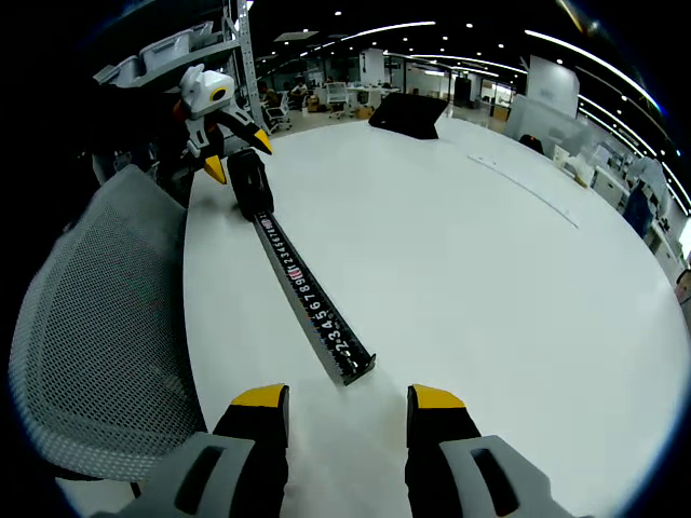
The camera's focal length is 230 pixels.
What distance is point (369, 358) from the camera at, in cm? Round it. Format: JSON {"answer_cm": 14}
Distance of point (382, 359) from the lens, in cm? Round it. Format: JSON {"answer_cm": 15}
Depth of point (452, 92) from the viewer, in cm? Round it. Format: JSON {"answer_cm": 393}
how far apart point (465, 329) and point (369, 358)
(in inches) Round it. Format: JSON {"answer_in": 3}
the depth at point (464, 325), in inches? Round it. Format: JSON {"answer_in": 6}
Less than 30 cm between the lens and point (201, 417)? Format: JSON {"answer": true}
